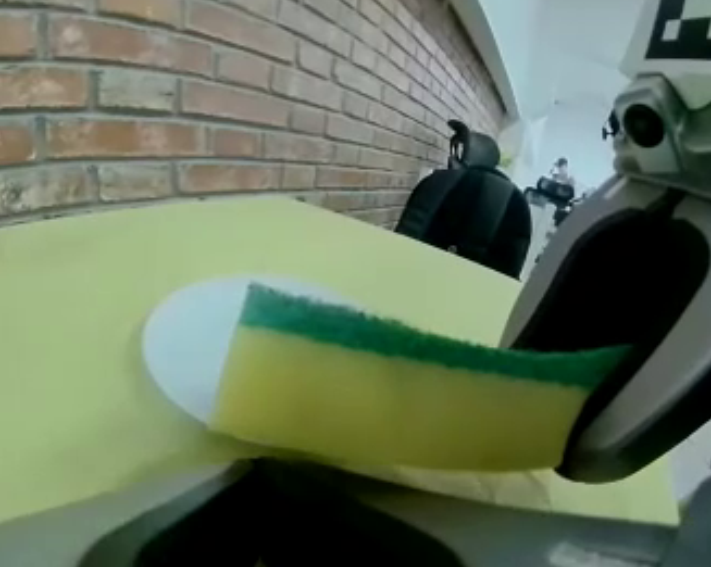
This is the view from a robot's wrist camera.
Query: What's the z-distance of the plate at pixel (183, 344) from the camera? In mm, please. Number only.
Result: 157
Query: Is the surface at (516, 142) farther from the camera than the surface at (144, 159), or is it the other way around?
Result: surface at (516, 142)
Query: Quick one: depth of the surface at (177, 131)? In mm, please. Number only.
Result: 388
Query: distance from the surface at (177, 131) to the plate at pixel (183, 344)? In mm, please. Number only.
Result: 371
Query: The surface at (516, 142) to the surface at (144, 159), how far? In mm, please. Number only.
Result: 2850
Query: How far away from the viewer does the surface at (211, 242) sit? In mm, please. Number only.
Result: 315
